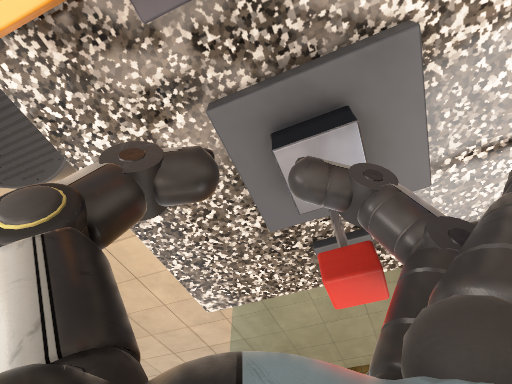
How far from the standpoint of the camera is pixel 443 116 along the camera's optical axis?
0.26m

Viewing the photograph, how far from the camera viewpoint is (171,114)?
255 mm

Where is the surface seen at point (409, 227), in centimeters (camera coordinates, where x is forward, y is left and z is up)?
(11.0, -5.6, -1.3)

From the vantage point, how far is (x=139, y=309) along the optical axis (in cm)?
198.1

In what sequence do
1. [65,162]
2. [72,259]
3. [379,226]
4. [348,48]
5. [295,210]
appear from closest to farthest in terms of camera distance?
1. [72,259]
2. [379,226]
3. [348,48]
4. [295,210]
5. [65,162]

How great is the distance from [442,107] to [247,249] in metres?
0.24

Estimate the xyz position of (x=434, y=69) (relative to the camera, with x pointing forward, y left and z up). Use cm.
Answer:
(23.2, -13.7, 9.4)

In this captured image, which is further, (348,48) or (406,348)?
(348,48)

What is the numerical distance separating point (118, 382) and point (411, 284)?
8.0cm

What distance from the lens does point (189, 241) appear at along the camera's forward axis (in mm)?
350

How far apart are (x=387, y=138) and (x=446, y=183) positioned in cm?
10.1

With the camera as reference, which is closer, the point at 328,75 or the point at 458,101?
the point at 328,75

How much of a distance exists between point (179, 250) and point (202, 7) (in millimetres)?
254

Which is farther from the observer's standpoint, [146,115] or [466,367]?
[146,115]

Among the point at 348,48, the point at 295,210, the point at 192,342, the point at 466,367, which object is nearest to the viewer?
the point at 466,367

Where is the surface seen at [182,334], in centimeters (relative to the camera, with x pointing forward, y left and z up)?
(217.7, 53.1, -103.0)

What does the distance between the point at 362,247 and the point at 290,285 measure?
0.857 ft

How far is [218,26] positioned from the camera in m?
0.21

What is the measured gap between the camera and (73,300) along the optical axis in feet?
0.23

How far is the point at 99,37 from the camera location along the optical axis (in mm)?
219

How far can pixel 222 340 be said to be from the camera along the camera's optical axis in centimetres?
222.8

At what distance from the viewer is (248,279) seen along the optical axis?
39.3 centimetres

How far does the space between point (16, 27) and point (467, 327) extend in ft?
0.91
